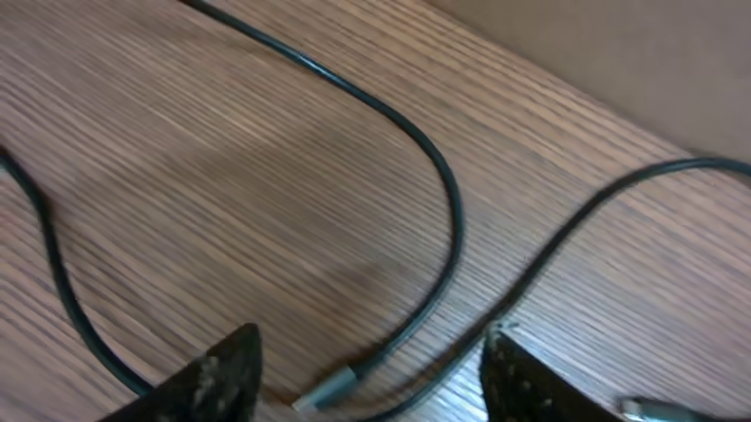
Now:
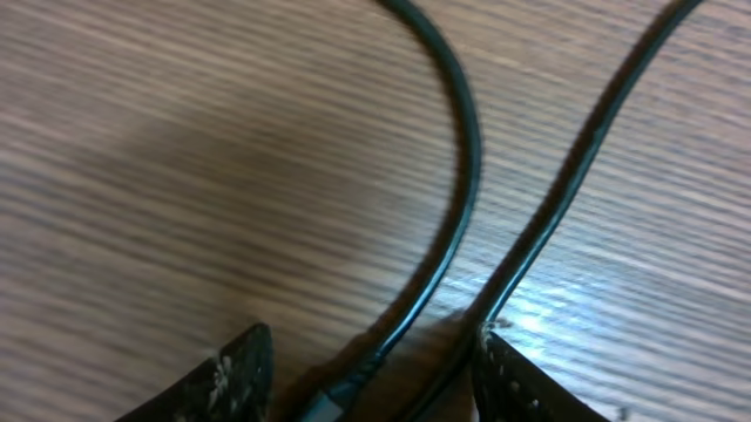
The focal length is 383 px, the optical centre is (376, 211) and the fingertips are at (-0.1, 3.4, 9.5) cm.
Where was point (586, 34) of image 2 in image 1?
[538, 193]
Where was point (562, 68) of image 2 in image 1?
[518, 210]
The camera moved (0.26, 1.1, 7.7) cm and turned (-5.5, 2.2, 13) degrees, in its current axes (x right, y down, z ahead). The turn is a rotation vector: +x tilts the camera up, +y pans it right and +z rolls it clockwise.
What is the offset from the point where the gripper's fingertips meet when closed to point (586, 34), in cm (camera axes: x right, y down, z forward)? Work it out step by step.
Match in image 1: (538, 193)
Lens distortion: small
With the camera's turn undone = (538, 193) rotated by (5.5, -2.2, -13) degrees = (511, 122)
Shift in y = 122 − 34 = 88 px
Pixels from centre = 122 − 211 = -89 px
Depth = (focal length × move down − pixels from centre × move ahead) / shift = (383 × 1.1 − (-89) × 7.7) / 88 = (421.3 − (-685.3)) / 88 = 1106.6 / 88 = 12.6 cm
Right of the camera = (x − centre x) × depth / focal length = (586 − 376) × 12.6 / 383 = 6.9 cm
Down from the camera = (y − centre y) × depth / focal length = (34 − 211) × 12.6 / 383 = -5.8 cm
From the fingertips = (right, down, depth) − fingertips = (6.9, -5.8, 12.6) − (-0.1, 3.4, 9.5) = (7.0, -9.2, 3.1) cm
Between the fingers? no
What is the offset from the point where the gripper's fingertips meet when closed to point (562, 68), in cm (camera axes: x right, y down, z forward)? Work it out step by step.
Match in image 1: (518, 210)
Lens distortion: small
With the camera's turn undone = (518, 210) rotated by (5.5, -2.2, -13) degrees = (495, 143)
Shift in y = 143 − 68 = 75 px
Pixels from centre = 143 − 211 = -68 px
Depth = (focal length × move down − pixels from centre × move ahead) / shift = (383 × 1.1 − (-68) × 7.7) / 75 = (421.3 − (-523.6)) / 75 = 944.9 / 75 = 12.6 cm
Right of the camera = (x − centre x) × depth / focal length = (562 − 376) × 12.6 / 383 = 6.1 cm
Down from the camera = (y − centre y) × depth / focal length = (68 − 211) × 12.6 / 383 = -4.7 cm
From the fingertips = (right, down, depth) − fingertips = (6.1, -4.7, 12.6) − (-0.1, 3.4, 9.5) = (6.2, -8.1, 3.1) cm
Between the fingers? no
